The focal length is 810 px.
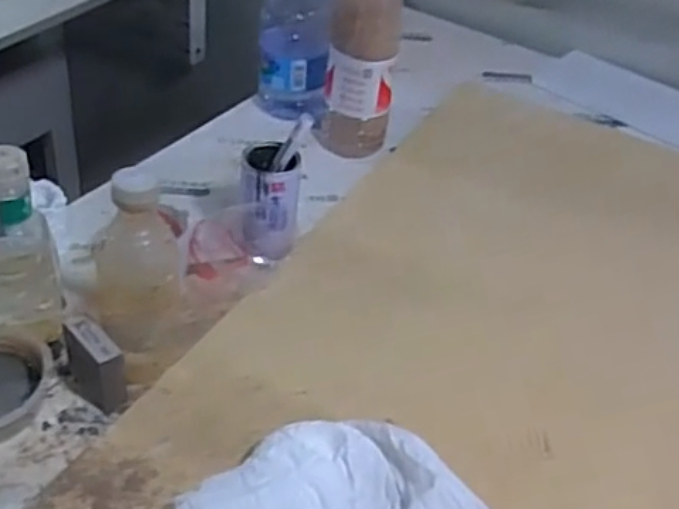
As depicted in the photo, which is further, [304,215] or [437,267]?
[304,215]

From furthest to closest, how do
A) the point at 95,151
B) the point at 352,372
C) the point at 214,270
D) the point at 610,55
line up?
the point at 95,151
the point at 610,55
the point at 214,270
the point at 352,372

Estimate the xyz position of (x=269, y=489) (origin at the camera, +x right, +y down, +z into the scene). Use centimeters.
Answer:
(-5.5, 18.3, 63.2)

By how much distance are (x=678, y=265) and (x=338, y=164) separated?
450 millimetres

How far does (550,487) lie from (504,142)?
557 millimetres

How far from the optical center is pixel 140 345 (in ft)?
2.402

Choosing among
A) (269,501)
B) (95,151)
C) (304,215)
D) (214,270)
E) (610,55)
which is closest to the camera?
(269,501)

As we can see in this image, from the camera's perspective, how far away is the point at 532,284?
1067 millimetres

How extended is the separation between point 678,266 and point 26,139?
63.41 inches

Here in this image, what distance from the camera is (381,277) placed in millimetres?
814

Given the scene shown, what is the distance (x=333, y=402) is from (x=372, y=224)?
194 mm

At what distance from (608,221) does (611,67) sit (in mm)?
485

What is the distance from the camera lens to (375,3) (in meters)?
1.008

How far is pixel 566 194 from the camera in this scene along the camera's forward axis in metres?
1.100

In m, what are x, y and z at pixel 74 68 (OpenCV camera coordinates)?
(-0.680, -0.477, 2.056)

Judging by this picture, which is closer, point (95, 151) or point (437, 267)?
point (437, 267)

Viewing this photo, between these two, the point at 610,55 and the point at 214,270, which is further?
the point at 610,55

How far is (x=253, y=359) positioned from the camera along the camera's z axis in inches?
30.15

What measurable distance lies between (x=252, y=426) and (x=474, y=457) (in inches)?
8.02

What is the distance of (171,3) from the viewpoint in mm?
1861

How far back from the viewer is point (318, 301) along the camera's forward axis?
0.796 metres

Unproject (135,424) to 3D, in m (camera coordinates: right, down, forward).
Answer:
(-0.183, 0.152, 0.719)

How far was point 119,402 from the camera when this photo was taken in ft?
2.400
